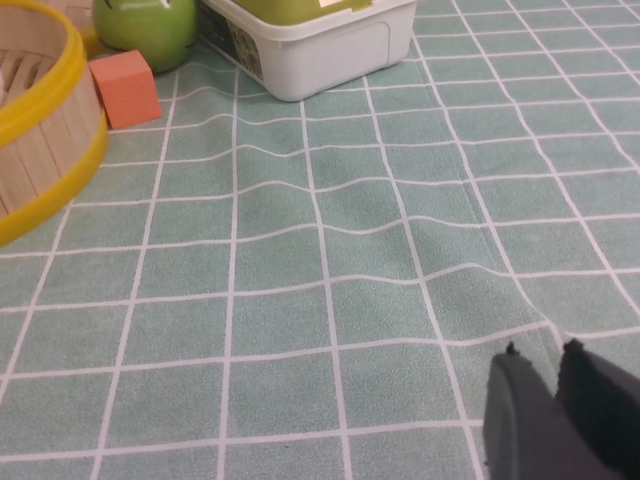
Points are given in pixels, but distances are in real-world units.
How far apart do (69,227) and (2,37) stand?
0.177 m

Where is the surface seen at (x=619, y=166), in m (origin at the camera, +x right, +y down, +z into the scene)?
(0.174, -0.043, 0.360)

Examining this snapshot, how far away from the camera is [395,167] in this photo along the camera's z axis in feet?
1.206

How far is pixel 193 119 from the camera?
1.368 ft

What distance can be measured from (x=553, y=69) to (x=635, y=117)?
0.244 ft

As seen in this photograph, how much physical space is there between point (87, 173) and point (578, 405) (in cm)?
33.1

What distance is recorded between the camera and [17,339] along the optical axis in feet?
0.918

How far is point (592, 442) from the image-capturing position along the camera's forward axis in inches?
3.64

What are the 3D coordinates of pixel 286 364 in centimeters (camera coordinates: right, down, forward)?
(-1.5, 5.5, 26.4)

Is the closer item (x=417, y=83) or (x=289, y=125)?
(x=289, y=125)

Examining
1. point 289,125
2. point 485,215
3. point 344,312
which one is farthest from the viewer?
point 289,125

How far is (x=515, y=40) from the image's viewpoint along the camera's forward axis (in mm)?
486

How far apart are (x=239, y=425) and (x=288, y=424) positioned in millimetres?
20

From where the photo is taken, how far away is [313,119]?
41.2 cm

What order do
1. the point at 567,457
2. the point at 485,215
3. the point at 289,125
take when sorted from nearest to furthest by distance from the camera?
the point at 567,457
the point at 485,215
the point at 289,125

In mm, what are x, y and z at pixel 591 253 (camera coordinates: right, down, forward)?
(135, 7, 308)

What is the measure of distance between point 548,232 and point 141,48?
0.972 feet

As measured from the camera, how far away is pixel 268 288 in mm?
298

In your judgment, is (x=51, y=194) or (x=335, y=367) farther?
(x=51, y=194)

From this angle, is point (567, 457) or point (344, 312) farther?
point (344, 312)

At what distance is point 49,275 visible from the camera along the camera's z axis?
31.1 centimetres

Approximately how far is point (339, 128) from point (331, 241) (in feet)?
0.362

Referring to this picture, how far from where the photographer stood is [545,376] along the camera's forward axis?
25.4 cm
